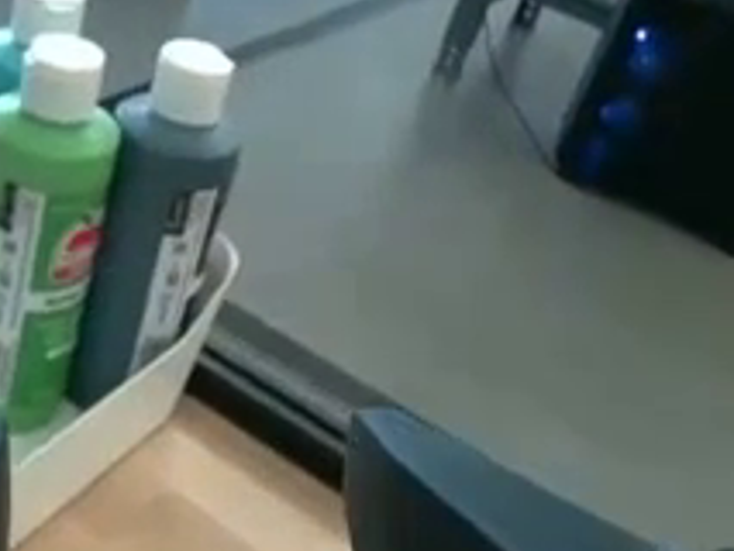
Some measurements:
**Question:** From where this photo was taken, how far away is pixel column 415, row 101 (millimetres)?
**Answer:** 2962

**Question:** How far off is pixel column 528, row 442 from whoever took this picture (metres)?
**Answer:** 1.979

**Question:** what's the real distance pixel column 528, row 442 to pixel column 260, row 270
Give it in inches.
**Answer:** 22.6

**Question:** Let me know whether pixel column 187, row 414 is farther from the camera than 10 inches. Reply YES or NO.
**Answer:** YES

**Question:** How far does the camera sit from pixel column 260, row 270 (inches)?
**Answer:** 84.9

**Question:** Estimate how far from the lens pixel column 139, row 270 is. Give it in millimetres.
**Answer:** 423

